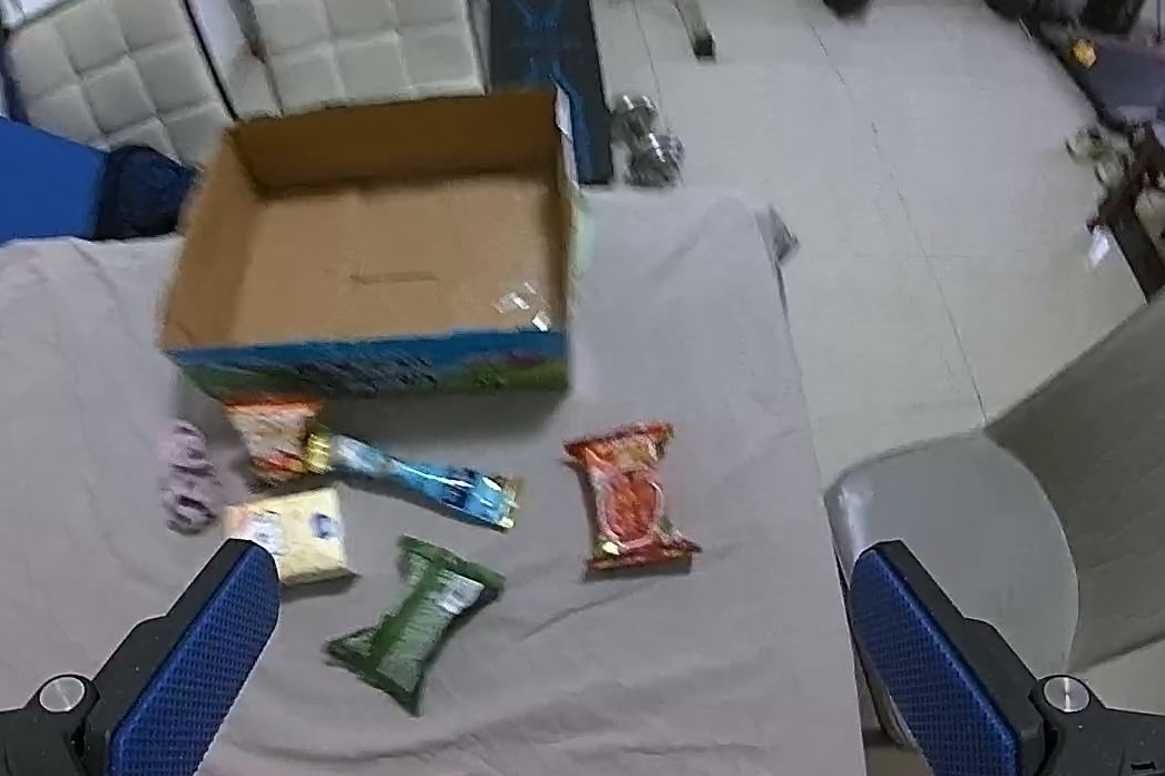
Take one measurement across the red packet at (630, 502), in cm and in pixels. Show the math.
Physical span ~ 10.6 cm
Edge pixels: (616, 429), (644, 567)
Span in pixels = sqrt((644 - 616)**2 + (567 - 429)**2) = 141 px
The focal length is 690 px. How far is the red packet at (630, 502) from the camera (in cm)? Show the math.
Depth = focal length * physical span / span in pixels = 690 * 10.6 / 141 = 51.9 cm
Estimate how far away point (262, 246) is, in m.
0.614
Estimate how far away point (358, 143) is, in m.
0.599
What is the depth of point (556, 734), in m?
0.413
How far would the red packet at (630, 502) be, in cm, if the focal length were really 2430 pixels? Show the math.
Depth = focal length * physical span / span in pixels = 2430 * 10.6 / 141 = 182.7 cm
